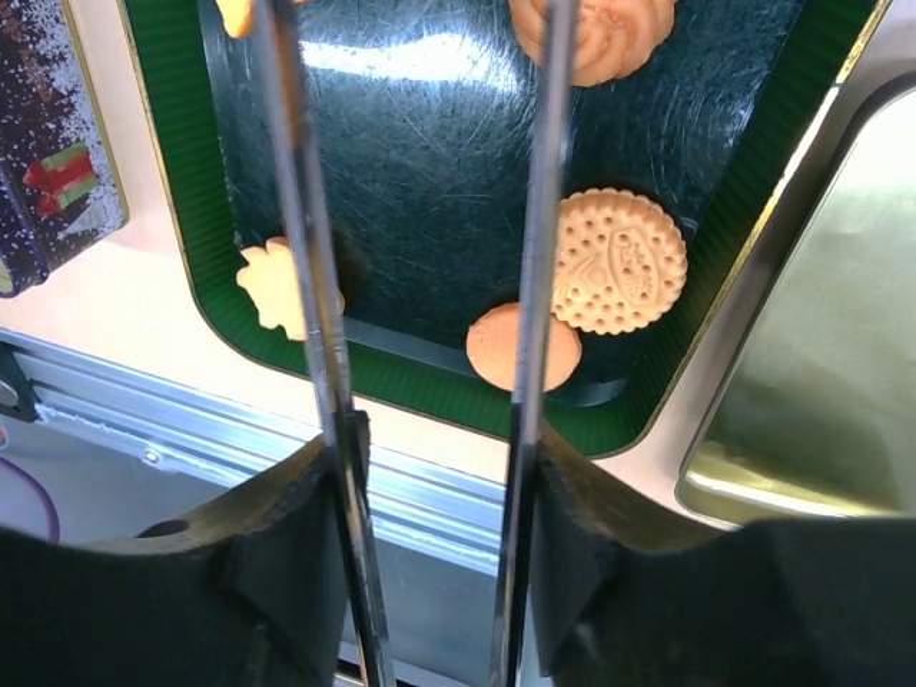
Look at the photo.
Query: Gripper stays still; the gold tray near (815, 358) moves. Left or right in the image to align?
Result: left
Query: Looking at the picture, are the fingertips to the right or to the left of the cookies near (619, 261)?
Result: left
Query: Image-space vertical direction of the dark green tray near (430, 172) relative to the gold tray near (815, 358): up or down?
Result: up
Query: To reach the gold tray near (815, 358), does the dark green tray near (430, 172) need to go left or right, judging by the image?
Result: right
